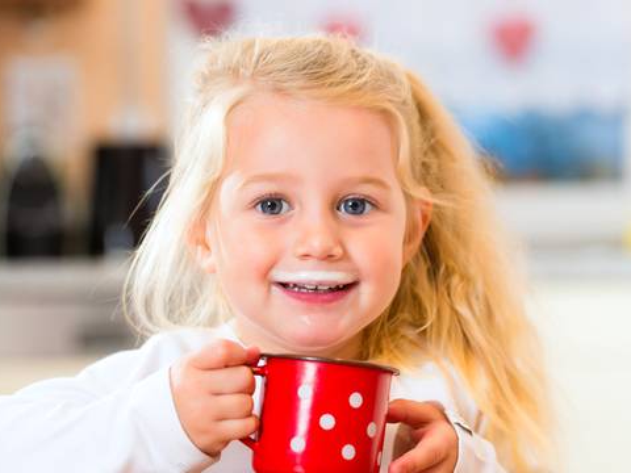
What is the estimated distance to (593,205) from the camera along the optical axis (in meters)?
4.06

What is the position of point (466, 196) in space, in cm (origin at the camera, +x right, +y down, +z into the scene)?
(15, -4, 144)

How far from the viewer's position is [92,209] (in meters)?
3.60

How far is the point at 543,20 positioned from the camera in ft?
13.3

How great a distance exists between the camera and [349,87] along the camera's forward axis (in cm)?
125

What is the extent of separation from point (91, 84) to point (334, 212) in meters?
2.79

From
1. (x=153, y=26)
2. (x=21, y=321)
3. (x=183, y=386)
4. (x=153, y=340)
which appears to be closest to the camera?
(x=183, y=386)

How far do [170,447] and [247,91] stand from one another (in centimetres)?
35

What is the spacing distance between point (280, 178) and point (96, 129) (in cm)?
275

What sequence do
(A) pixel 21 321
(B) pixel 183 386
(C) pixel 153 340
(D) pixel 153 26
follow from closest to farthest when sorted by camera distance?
(B) pixel 183 386 < (C) pixel 153 340 < (A) pixel 21 321 < (D) pixel 153 26

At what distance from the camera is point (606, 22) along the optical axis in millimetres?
4042

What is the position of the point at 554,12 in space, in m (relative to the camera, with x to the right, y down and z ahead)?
(0.68, -0.64, 4.05)

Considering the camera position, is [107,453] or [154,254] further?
[154,254]

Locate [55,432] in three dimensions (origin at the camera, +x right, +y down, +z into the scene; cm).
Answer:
(-21, 16, 115)

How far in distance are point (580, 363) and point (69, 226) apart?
4.41 ft

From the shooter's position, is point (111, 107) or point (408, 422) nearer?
point (408, 422)

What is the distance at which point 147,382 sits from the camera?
1.12m

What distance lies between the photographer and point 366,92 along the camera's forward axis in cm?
126

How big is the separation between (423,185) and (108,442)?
0.44 m

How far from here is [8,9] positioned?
3877mm

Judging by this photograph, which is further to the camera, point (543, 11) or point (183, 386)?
point (543, 11)

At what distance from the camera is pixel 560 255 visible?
3881mm

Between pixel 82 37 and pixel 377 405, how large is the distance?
3014 mm
